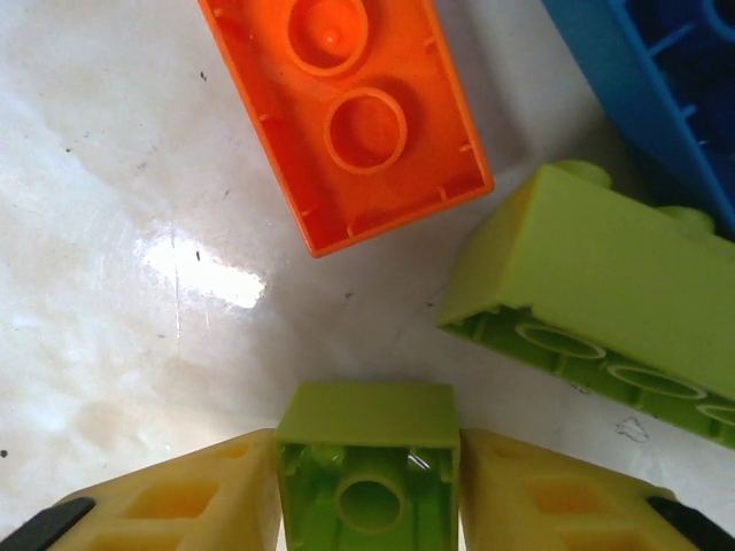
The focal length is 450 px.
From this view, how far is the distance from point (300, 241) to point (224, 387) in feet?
0.128

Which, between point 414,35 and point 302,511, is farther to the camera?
point 302,511

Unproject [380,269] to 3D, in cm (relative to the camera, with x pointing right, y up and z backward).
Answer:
(0.3, 0.2, -9.0)

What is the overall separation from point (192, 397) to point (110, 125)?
60 mm

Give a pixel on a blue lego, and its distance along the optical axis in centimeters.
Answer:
(666,80), 5.8 centimeters

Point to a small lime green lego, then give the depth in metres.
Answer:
(368, 459), 0.082 metres

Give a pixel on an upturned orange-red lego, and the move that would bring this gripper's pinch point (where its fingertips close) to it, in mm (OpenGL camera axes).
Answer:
[345,115], offset (-4, 62, 21)

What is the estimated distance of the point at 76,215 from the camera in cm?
9.3

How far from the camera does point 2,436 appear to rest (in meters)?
0.113

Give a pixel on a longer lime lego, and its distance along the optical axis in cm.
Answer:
[609,299], 5.3 cm

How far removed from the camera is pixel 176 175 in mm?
88

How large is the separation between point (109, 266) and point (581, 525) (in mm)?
98

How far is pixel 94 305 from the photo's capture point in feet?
0.325

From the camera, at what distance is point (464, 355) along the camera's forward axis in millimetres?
93

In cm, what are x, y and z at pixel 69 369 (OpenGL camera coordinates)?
(-7.0, -2.1, -10.5)

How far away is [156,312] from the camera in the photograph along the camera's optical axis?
9.8 centimetres

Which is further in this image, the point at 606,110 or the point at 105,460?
the point at 105,460

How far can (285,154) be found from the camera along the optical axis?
0.073 m

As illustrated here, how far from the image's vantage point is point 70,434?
0.111 m
